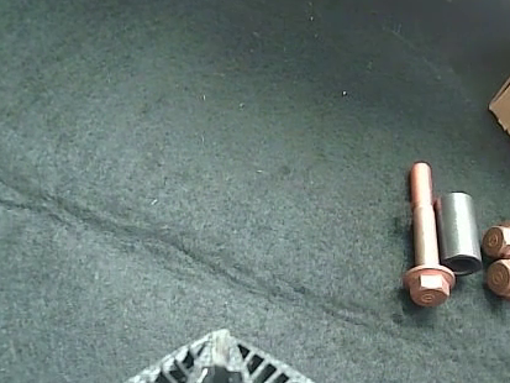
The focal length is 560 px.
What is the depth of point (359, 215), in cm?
24.5
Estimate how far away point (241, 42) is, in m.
0.272
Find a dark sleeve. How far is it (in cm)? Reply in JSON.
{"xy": [457, 234], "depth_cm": 23.6}
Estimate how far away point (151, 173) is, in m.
0.223
